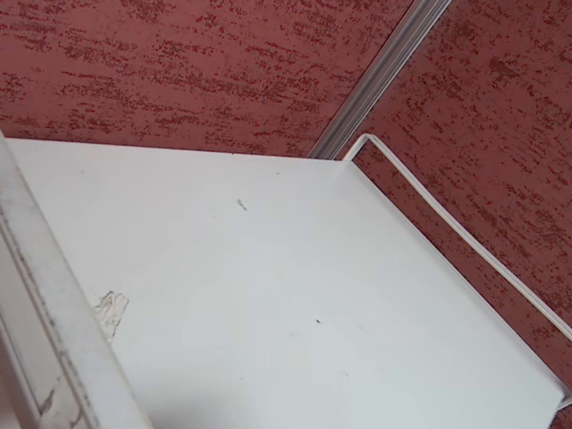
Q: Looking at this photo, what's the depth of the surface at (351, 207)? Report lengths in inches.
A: ~11.7 in
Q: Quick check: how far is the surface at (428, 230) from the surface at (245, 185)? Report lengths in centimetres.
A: ~16.3 cm
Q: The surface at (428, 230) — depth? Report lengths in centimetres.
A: ~34.4 cm
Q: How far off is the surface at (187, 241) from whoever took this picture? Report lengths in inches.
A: ~7.0 in
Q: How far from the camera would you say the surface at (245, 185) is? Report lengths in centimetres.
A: ~23.9 cm
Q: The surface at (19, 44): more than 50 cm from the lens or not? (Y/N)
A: N
